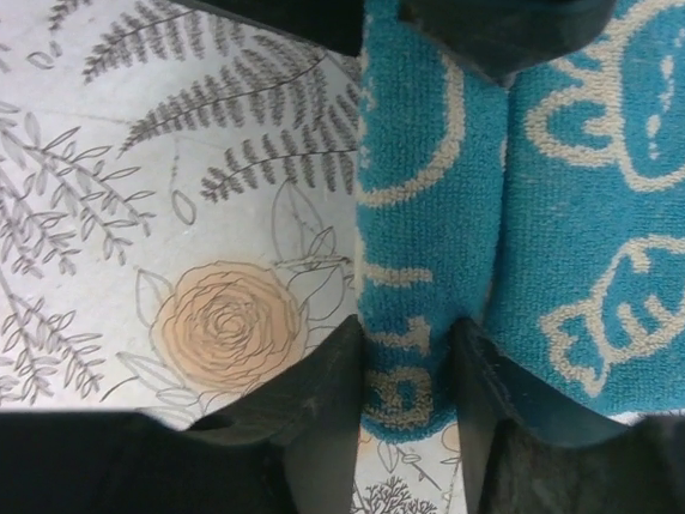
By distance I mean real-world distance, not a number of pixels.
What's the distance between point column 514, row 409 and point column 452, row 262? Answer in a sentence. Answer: My estimate is 5.0 cm.
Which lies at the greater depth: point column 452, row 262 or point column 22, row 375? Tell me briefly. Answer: Point column 22, row 375.
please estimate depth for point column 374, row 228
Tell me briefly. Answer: Roughly 12.2 cm from the viewpoint.
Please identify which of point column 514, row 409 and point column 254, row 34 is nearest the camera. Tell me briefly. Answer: Going with point column 514, row 409.
